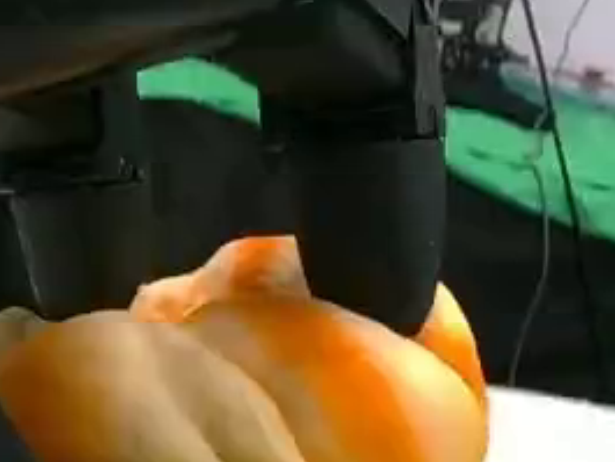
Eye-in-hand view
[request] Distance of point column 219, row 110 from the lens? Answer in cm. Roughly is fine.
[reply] 70 cm
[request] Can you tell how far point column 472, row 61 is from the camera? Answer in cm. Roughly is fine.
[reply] 121 cm
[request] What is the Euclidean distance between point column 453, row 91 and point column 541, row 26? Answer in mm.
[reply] 983 mm
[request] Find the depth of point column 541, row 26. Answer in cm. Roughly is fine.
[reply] 193 cm
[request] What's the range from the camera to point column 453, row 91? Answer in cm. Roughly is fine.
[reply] 104 cm
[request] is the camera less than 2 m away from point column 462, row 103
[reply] Yes
